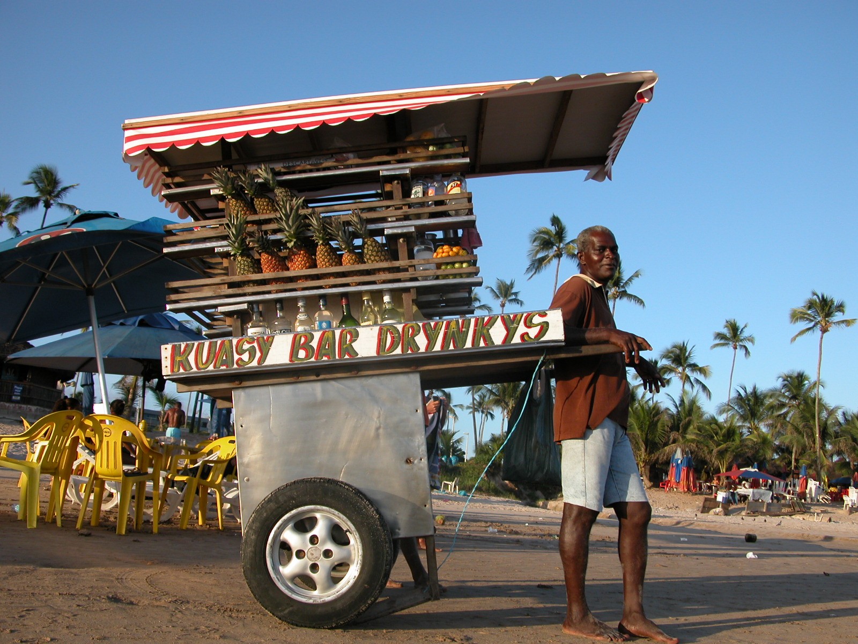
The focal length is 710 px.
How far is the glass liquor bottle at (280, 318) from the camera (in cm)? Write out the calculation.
Opposite edges: (279, 299), (282, 333)
Real size ≈ 20.6 cm
Apparent size = √((282 - 279)² + (333 - 299)²) = 34 px
Depth = focal length × real size / apparent size = 710 × 20.6 / 34 = 430.2 cm
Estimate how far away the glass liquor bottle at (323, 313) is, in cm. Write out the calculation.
Opposite edges: (322, 295), (326, 329)
Real size ≈ 20.3 cm
Apparent size = √((326 - 322)² + (329 - 295)²) = 34 px
Depth = focal length × real size / apparent size = 710 × 20.3 / 34 = 423.9 cm
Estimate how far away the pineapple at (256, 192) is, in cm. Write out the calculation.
Opposite edges: (244, 168), (269, 213)
Real size ≈ 32.3 cm
Apparent size = √((269 - 244)² + (213 - 168)²) = 51 px
Depth = focal length × real size / apparent size = 710 × 32.3 / 51 = 449.7 cm
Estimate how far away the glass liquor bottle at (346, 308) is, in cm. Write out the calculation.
Opposite edges: (346, 294), (342, 327)
Real size ≈ 20.0 cm
Apparent size = √((346 - 342)² + (327 - 294)²) = 33 px
Depth = focal length × real size / apparent size = 710 × 20.0 / 33 = 430.3 cm
